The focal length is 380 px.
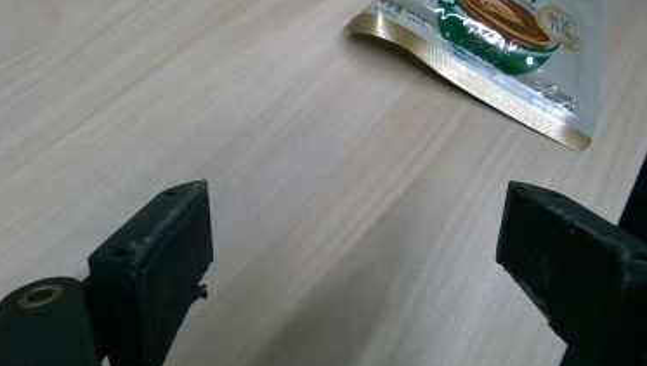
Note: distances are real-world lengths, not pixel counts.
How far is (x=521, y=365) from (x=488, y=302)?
2.3cm

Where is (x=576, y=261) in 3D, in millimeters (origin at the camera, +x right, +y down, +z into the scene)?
(47, 15, 70)

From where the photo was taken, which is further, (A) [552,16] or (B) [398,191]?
(A) [552,16]

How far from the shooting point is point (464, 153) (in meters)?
0.17

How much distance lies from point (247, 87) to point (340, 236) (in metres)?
0.07

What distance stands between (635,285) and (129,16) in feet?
0.64

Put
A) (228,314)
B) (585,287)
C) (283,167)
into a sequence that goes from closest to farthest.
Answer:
(585,287)
(228,314)
(283,167)

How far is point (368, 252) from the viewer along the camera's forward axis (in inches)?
5.56

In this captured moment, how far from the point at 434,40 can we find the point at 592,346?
0.14m

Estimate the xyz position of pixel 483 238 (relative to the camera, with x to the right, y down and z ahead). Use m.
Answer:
(0.064, 0.022, 0.150)

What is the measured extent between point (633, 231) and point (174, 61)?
30.2 cm

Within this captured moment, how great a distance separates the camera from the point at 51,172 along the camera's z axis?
134mm

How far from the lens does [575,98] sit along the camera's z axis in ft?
0.58

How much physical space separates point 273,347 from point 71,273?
0.07 meters

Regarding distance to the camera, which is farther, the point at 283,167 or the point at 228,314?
the point at 283,167

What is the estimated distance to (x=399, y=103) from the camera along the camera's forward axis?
0.17m

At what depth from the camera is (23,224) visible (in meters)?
0.13

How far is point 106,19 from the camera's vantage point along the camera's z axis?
163 millimetres

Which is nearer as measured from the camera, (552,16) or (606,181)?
(606,181)

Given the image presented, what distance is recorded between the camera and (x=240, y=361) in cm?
12.1

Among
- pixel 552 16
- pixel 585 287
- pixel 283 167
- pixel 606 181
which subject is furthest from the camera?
pixel 552 16

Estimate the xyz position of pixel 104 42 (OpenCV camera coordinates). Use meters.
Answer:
(-0.093, -0.060, 0.159)

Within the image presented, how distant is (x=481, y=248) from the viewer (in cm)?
14.9
